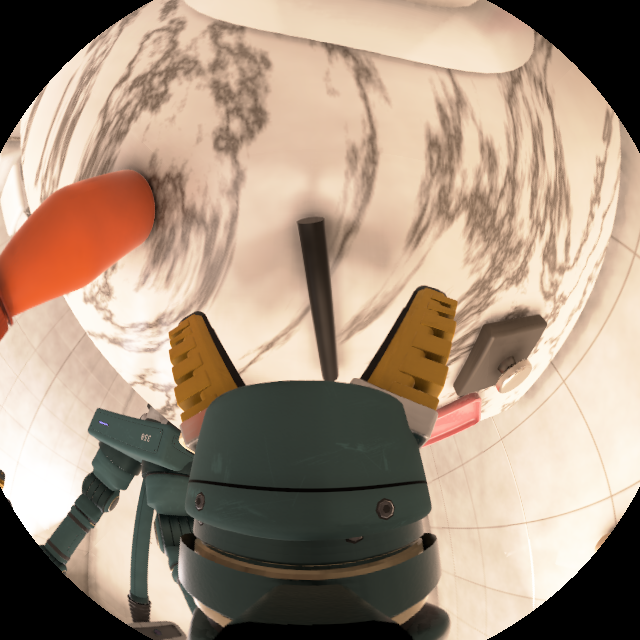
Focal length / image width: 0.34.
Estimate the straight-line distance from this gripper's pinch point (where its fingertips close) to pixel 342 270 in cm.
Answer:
4.6

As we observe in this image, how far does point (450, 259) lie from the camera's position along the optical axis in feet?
0.445

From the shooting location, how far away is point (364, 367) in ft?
0.681

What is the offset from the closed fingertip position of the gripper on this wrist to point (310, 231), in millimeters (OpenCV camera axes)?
(1, -47, -9)

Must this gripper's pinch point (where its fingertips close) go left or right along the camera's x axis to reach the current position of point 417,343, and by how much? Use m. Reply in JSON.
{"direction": "right", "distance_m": 0.041}

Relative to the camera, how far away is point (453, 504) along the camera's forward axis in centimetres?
60.0

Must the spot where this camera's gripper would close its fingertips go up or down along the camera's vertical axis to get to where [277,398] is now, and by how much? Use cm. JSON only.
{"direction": "down", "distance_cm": 1.6}

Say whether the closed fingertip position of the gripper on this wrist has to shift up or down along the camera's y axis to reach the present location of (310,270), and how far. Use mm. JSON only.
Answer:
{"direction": "up", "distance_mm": 29}

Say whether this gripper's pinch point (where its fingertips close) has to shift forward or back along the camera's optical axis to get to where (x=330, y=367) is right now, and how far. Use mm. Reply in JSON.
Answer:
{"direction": "forward", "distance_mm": 62}

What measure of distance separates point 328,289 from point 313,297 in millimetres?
11

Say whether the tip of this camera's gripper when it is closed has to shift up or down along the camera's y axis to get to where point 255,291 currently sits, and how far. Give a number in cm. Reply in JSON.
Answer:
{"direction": "up", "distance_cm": 2.0}

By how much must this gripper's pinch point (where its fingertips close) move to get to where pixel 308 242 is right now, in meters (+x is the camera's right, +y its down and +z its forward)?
(0.000, -0.042, -0.005)

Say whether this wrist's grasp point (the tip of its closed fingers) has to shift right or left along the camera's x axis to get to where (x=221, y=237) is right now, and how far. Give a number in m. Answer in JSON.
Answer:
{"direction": "left", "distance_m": 0.057}

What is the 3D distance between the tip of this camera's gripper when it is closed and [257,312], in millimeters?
60

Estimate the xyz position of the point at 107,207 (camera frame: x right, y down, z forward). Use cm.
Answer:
(-10.6, -5.6, 6.0)

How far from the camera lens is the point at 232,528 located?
22 mm

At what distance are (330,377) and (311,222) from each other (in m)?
0.133

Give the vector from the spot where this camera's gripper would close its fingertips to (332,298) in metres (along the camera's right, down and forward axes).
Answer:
(0.015, -0.014, 0.026)

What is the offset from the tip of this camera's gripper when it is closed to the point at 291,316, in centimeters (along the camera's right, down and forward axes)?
(-1.5, -0.3, 4.7)
